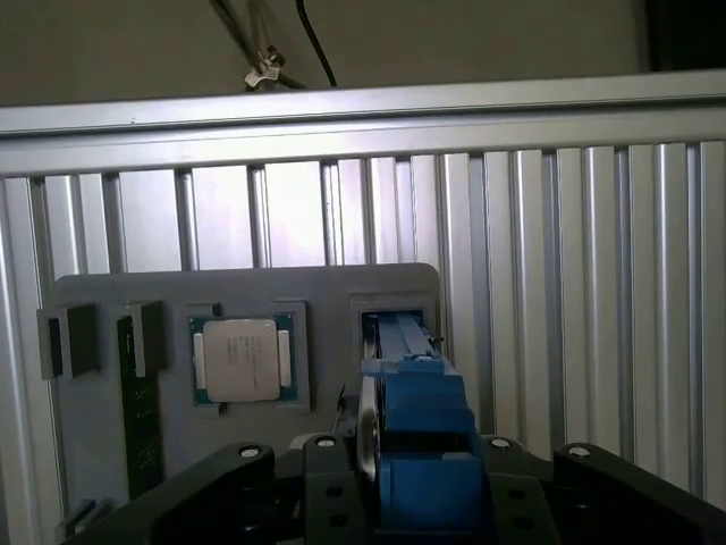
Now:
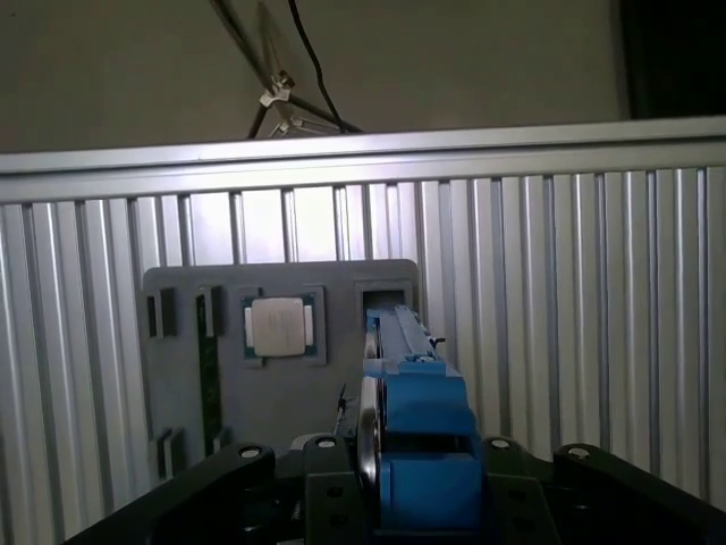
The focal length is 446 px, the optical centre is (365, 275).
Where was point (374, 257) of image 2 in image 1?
[378, 260]
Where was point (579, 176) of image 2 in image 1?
[662, 148]
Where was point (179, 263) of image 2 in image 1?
[106, 270]
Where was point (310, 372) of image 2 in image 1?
[288, 423]
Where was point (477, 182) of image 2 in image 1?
[521, 155]
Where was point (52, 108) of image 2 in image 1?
[19, 94]
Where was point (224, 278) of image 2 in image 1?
[165, 291]
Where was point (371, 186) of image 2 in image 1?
[374, 161]
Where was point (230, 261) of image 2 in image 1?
[177, 267]
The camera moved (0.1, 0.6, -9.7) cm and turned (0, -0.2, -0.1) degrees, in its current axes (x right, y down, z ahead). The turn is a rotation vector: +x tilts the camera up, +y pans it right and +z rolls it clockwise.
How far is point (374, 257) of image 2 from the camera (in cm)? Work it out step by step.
Same point in image 1: (378, 260)
Lens distortion: small
Without the rotation = (378, 260) rotated by (0, 0.2, 0.1) degrees = (380, 260)
Parallax in x = 380 - 374 = 6 px, too small to triangulate
Estimated depth ~ 34.0 cm
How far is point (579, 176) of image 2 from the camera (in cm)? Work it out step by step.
Same point in image 1: (662, 148)
Lens distortion: small
Without the rotation = (662, 148) rotated by (0, 0.2, 0.1) degrees = (664, 148)
Parallax in x = 664 - 579 = 85 px
Pixels from centre = 664 - 365 = 299 px
Depth = (focal length * move right - pixels from centre * move ahead) / parallax = (446 * 0.1 - 299 * (-9.7)) / 85 = (44.6 - (-2900.3)) / 85 = 2944.9 / 85 = 34.6 cm
